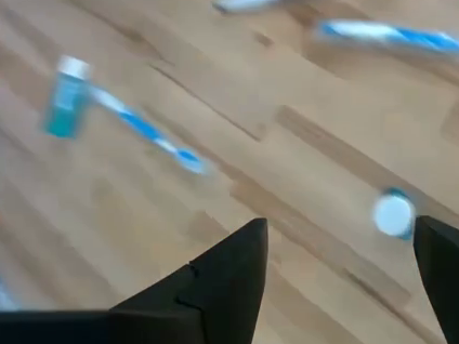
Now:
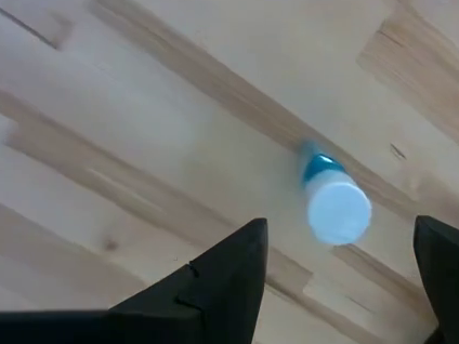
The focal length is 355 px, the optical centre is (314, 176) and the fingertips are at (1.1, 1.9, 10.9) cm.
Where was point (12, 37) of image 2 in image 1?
[239, 137]
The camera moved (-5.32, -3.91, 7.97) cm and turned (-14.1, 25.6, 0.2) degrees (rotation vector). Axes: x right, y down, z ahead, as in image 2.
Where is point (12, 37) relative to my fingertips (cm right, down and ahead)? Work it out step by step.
Match in image 1: (239, 137)
Lens distortion: small, but the parallax is too slight for a reliable depth
Estimated depth ≈ 17.5 cm
Right of the camera ≈ -15.1 cm
Down from the camera ≈ -7.0 cm
Offset = (right, down, depth) - fingertips = (-15.1, -7.0, 17.5) - (1.1, 1.9, 10.9) = (-16.2, -8.9, 6.6) cm
Would the fingertips close on that exact spot? no
